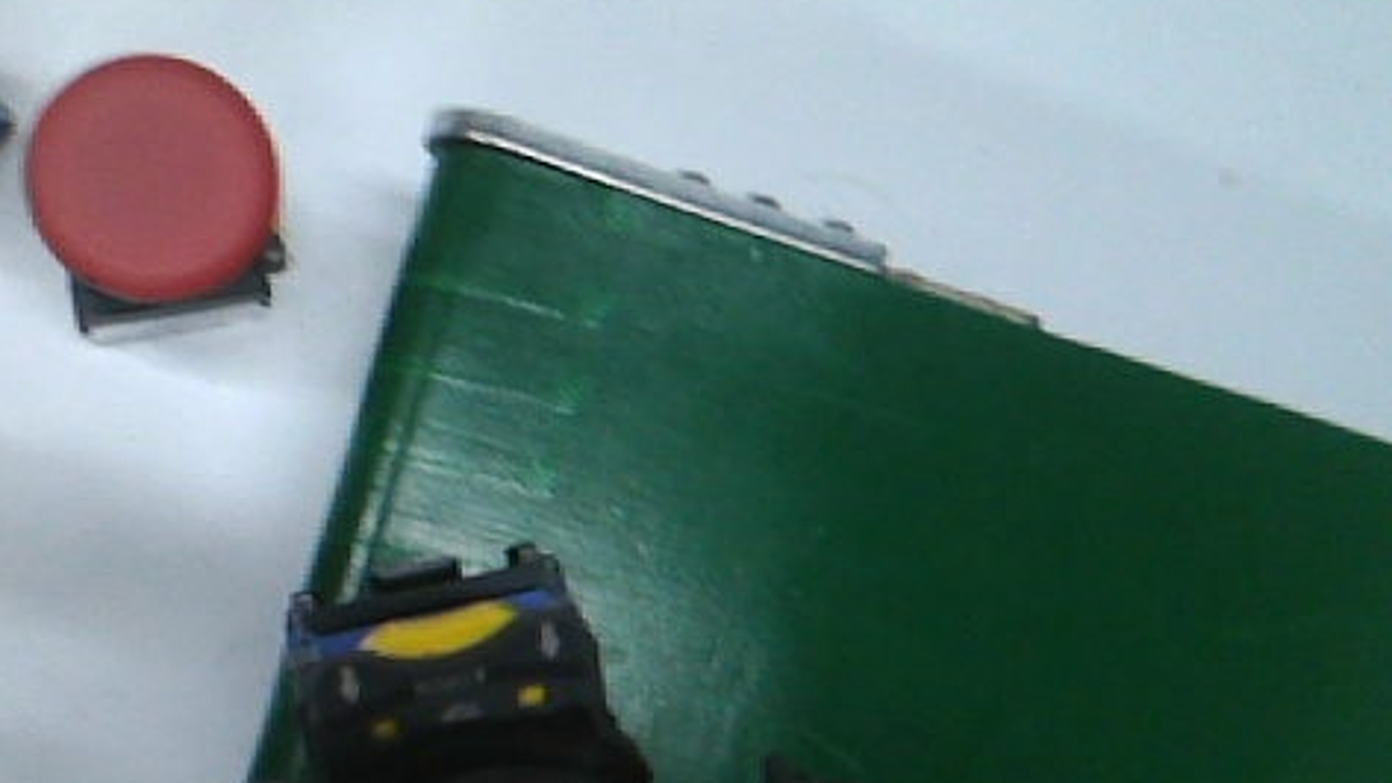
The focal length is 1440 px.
the red button at (154,175) width across ... 1.5 inches
the red button at (154,175) camera distance ... 8.7 inches
